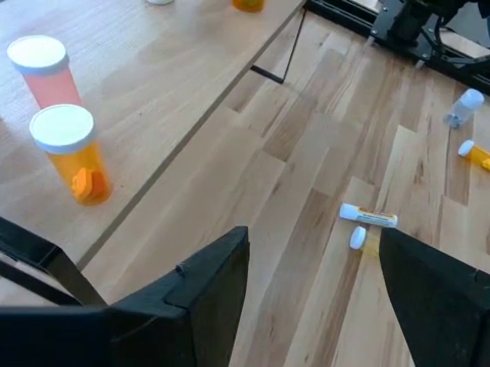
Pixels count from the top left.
Turned upside down, would this picture show the white cap located at [62, 132] on the gripper's right? yes
To extend this photo's scene beyond the pinkish bottle located at [38, 55], continuing away from the gripper, should I add canvas on the right or left edge? left
If you rotated this photo by 180 degrees, would the white cap located at [62, 132] be the lower of the two, compared with the pinkish bottle located at [38, 55]? no
To bring the pinkish bottle located at [38, 55] within the gripper's grasp, should the gripper travel toward the camera image's left side? yes
